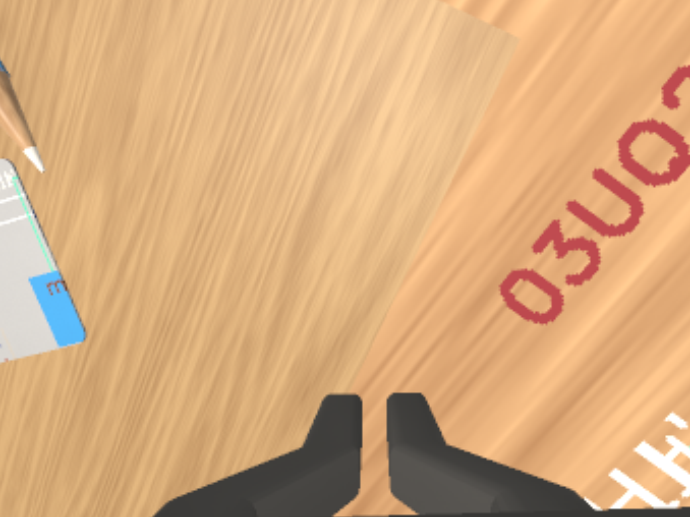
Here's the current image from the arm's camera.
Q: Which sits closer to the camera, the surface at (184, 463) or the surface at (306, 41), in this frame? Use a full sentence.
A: Comparing how far the surface at (184, 463) and the surface at (306, 41) are from the camera, the nearer is the surface at (306, 41).
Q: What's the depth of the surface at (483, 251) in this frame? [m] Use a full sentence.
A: The z-distance from the camera to the surface at (483, 251) is 0.13 m.
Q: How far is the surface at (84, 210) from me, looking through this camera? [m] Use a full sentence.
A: The range from the camera to the surface at (84, 210) is 0.15 m.
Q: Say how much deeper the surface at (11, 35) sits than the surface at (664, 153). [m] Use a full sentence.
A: Seen from the camera, the surface at (11, 35) lies further off than the surface at (664, 153) by about 0.03 m.
